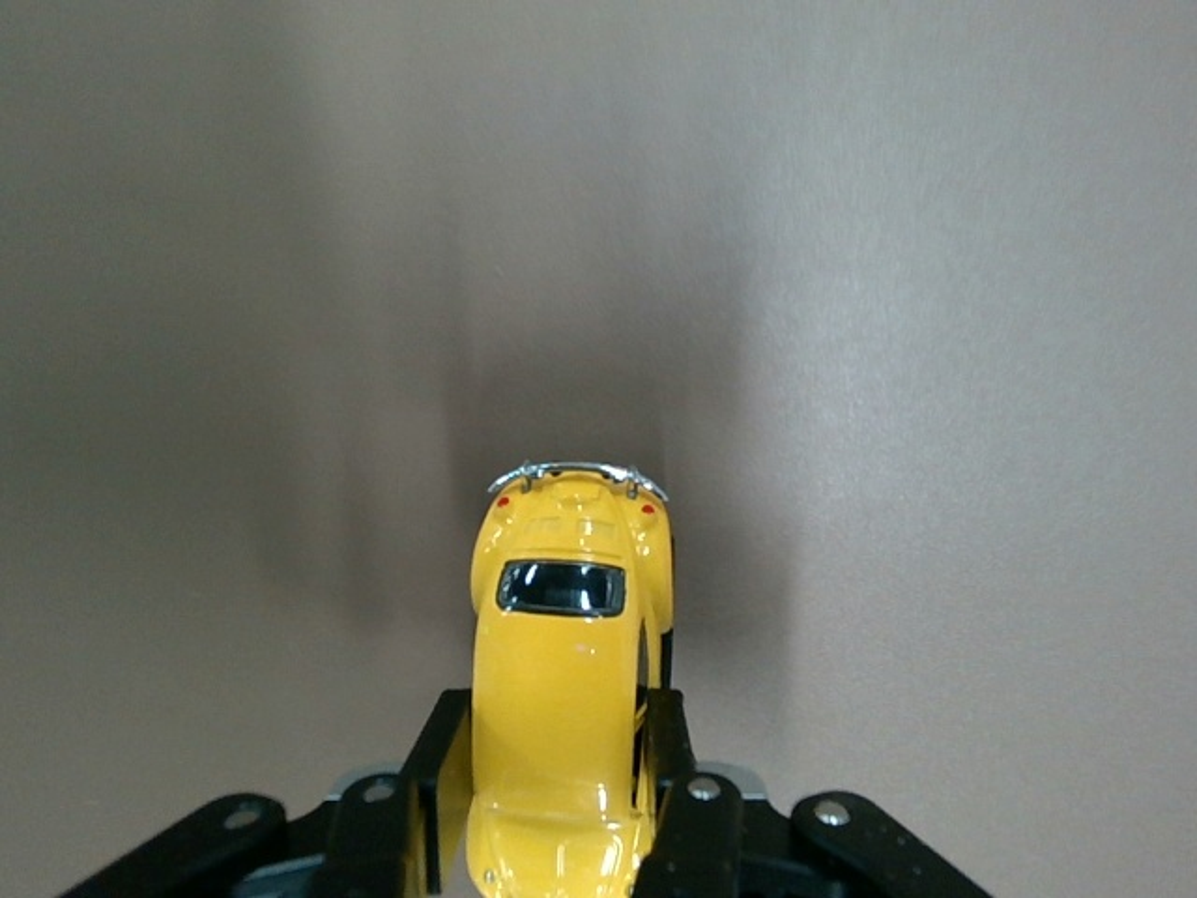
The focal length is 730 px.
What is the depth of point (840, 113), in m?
0.16
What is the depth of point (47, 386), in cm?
19.8
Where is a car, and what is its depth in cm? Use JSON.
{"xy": [571, 571], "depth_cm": 14.4}
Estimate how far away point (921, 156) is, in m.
0.16
